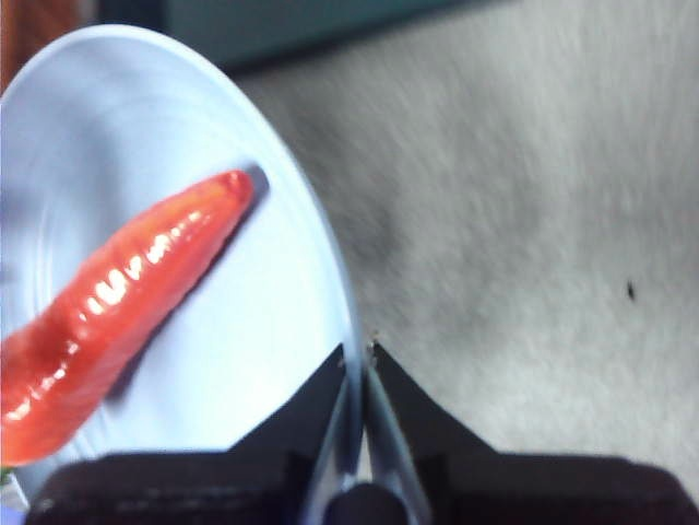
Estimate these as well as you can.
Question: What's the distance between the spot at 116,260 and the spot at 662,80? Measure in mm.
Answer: approx 196 millimeters

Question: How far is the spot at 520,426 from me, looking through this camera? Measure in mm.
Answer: Estimated at 191 millimeters.

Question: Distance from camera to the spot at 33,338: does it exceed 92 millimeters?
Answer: yes

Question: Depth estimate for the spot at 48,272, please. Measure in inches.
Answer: Estimated at 8.1 inches.

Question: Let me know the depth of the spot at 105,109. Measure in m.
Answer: Close to 0.172 meters.

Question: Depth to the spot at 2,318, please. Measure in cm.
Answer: It's 20.5 centimeters away.

